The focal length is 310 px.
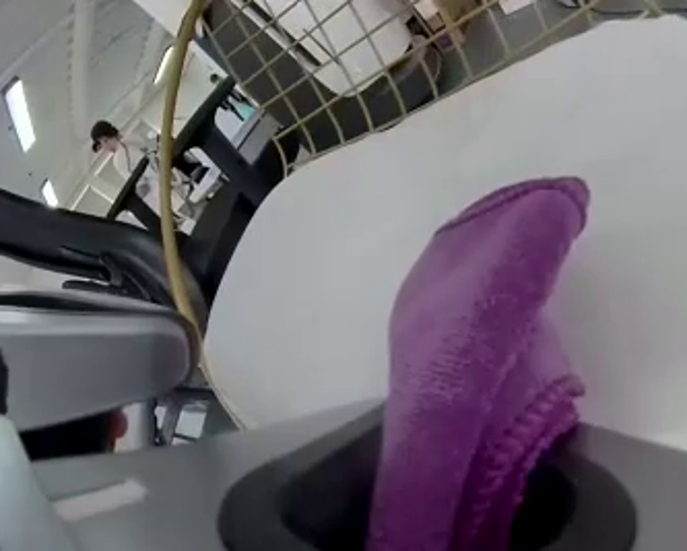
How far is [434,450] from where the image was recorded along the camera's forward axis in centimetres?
6.1

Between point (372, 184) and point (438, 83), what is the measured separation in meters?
1.333

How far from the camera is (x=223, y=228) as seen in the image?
2.149ft

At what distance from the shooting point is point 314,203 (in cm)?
29.8

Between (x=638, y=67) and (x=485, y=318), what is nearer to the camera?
(x=485, y=318)

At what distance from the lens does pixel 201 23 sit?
106.6cm

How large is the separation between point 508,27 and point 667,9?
2.425 feet

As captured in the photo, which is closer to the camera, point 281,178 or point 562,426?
point 562,426

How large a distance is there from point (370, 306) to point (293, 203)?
177 mm

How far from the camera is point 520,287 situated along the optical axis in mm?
62

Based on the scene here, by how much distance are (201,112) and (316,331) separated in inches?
21.97

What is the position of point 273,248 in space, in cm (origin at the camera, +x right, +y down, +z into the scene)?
(-6.5, -2.4, 29.6)

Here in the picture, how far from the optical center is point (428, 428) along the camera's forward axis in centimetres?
6.3

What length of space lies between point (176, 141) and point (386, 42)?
39.46 inches

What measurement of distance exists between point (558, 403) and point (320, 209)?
0.821ft

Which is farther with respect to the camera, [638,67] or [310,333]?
[310,333]

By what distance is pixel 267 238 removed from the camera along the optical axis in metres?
0.311

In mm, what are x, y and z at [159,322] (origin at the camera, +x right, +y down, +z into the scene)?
(-64, 16, 107)

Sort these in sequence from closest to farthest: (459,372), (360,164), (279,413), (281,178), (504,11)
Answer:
(459,372) < (279,413) < (360,164) < (281,178) < (504,11)

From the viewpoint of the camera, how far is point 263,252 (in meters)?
0.302

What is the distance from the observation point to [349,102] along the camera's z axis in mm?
1240

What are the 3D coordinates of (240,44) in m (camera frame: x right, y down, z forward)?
(-0.481, -0.930, 1.139)

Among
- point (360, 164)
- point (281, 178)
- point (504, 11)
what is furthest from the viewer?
point (504, 11)
